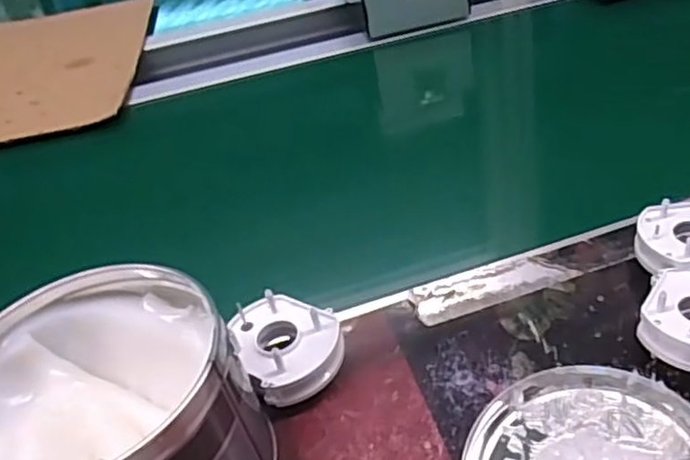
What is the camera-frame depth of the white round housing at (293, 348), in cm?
40.1
